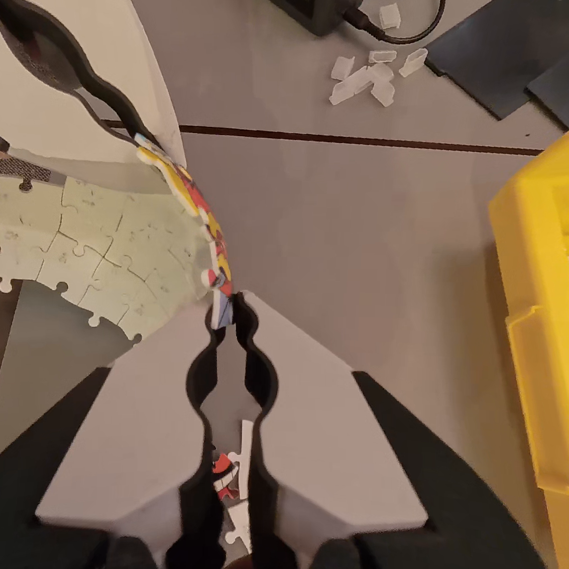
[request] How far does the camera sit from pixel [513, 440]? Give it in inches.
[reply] 8.7in
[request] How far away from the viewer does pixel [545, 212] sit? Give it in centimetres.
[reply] 20.7cm
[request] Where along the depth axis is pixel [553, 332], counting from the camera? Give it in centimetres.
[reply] 18.8cm
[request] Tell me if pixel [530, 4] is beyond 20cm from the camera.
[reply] yes
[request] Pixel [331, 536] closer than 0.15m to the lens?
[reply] yes
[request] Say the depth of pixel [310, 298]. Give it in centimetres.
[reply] 24.2cm
